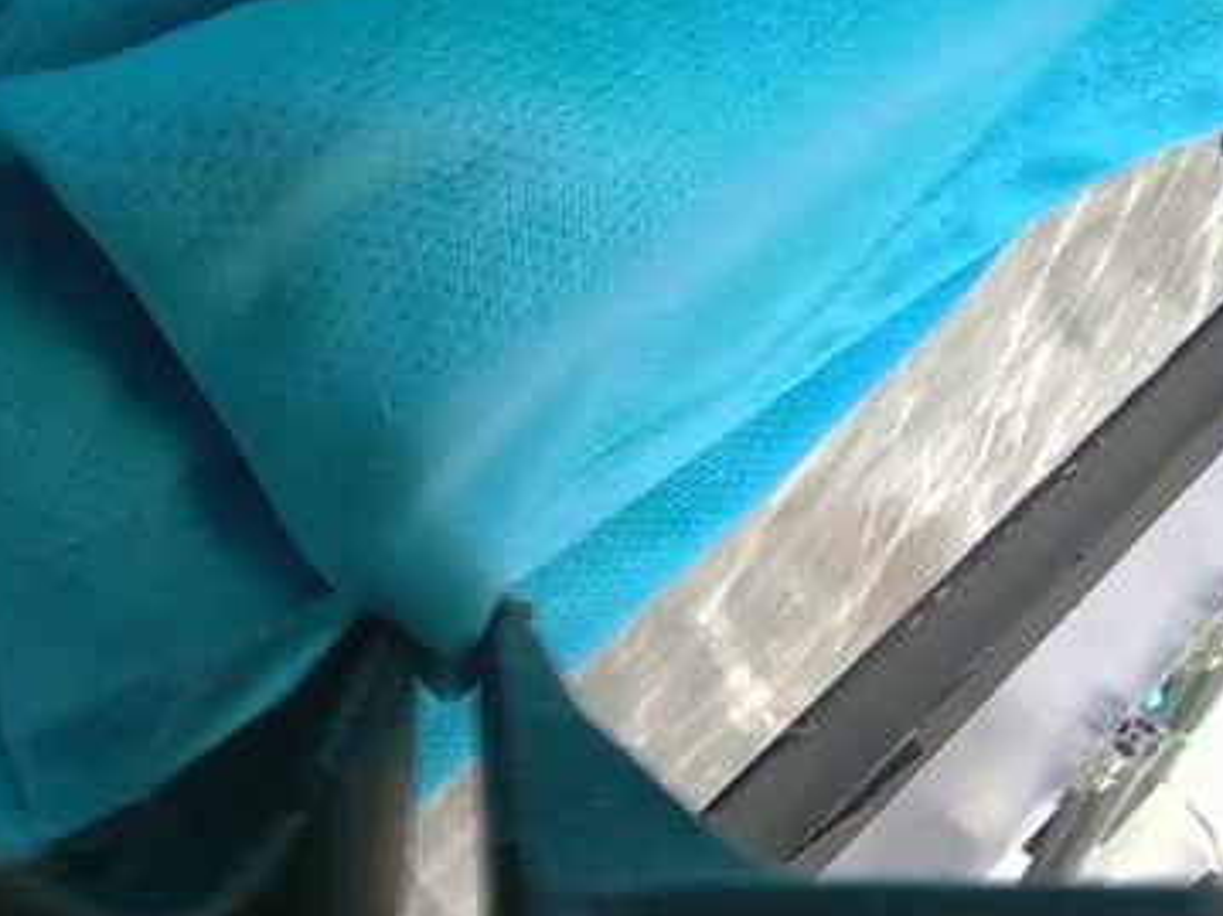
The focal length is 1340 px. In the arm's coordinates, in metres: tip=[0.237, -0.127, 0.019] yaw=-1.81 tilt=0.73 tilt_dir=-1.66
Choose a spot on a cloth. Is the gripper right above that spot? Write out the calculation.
Cloth: at (114, 165)
Spot straight below the gripper: (414, 592)
Offset right in the image ≈ -0.029 m
Offset up in the image ≈ 0.074 m
Image right, in the arm's axes = (cos(yaw), sin(yaw)) = (cos(-1.81), sin(-1.81)) = (-0.237, -0.972)
Image up, in the arm's axes = (-sin(yaw), cos(yaw)) = (0.972, -0.237)
Move = offset right × image right + offset up × image up = -0.029 × (-0.237, -0.972) + 0.074 × (0.972, -0.237) = (0.079, 0.011) m
Goal = tip + move = (0.237, -0.127) + (0.079, 0.011) = (0.316, -0.116) m
Distance to move = √(0.079² + 0.011²) = 0.080 m
Lined up (within 0.02 m)? 0.080 ≥ 0.02, so no
